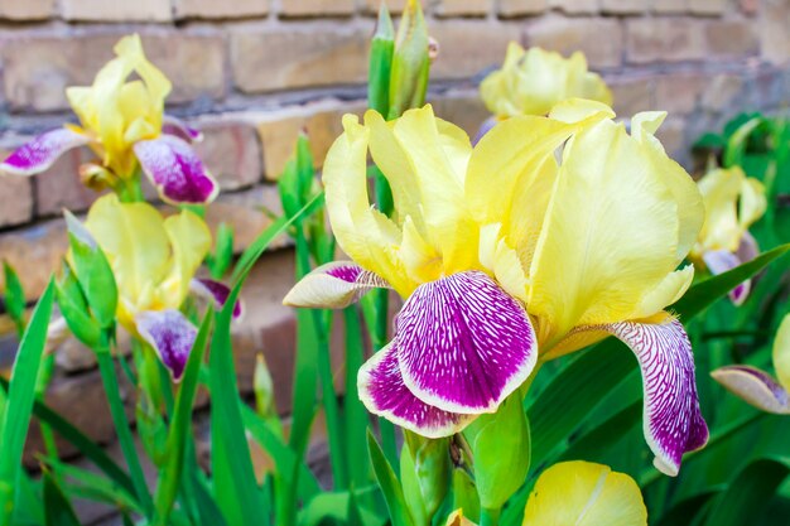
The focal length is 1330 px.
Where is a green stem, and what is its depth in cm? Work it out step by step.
Location: (123, 424)
Endpoints: (102, 332), (148, 516)
Size in the image = sqrt((148 - 102)^2 + (516 - 332)^2) = 190 px
Physical size ≈ 10.3 cm
Distance = focal length * physical size / size in the image = 1330 * 10.3 / 190 = 72.1 cm
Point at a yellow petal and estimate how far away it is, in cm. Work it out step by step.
Location: (601, 233)
Endpoints: (555, 342), (629, 135)
Size in the image = sqrt((629 - 555)^2 + (342 - 135)^2) = 220 px
Physical size ≈ 8.1 cm
Distance = focal length * physical size / size in the image = 1330 * 8.1 / 220 = 49.0 cm
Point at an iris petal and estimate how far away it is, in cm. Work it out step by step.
Location: (465, 343)
Endpoints: (418, 288), (506, 395)
Size in the image = sqrt((506 - 418)^2 + (395 - 288)^2) = 139 px
Physical size ≈ 5.1 cm
Distance = focal length * physical size / size in the image = 1330 * 5.1 / 139 = 48.8 cm
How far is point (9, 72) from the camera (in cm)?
98.0
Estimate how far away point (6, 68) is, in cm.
97.8
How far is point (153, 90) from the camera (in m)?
0.881
